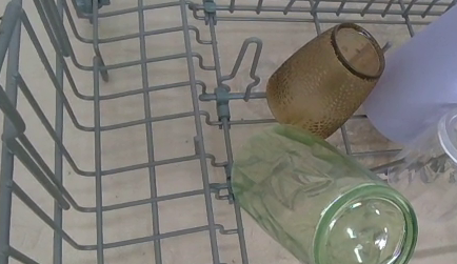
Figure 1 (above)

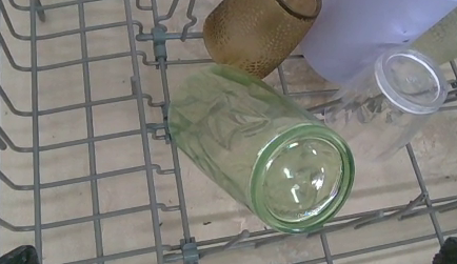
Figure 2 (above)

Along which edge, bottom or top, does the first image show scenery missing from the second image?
top
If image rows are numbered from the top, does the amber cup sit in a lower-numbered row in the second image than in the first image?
yes
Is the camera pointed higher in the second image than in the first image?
no
